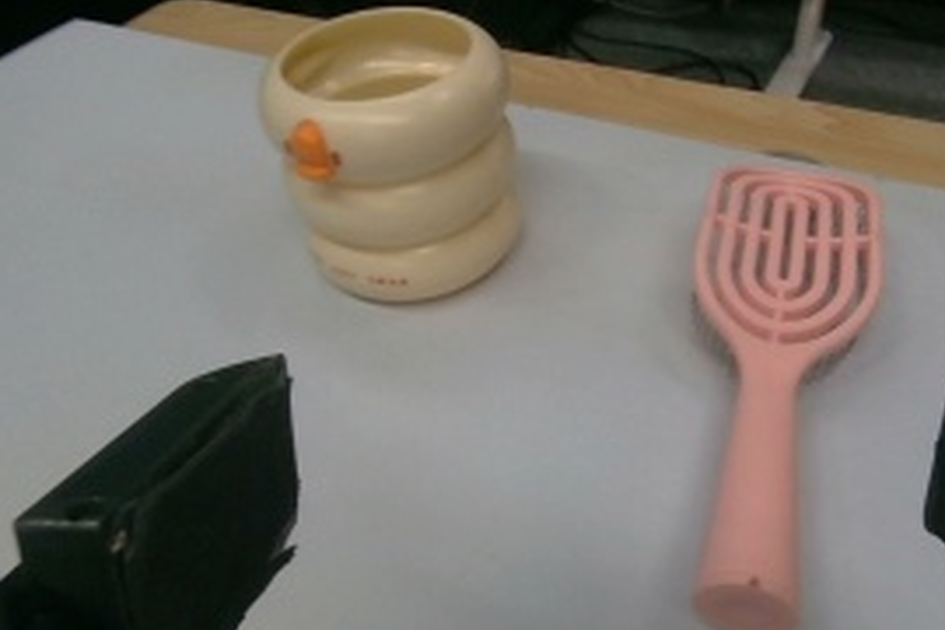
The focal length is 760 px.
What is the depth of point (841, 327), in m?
0.282
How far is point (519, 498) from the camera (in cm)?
27.8
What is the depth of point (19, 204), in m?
0.426
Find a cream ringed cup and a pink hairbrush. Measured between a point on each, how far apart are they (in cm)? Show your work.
Cream ringed cup: at (393, 148), depth ≈ 28.5 cm
Pink hairbrush: at (771, 372), depth ≈ 27.7 cm
Difference in the image plane ≈ 16.2 cm
Depth difference = 28.5 − 27.7 = 0.8 cm
Straight-line distance = √(difference in the image plane² + depth difference²) = √(16.2² + 0.8²) = 16.2 cm
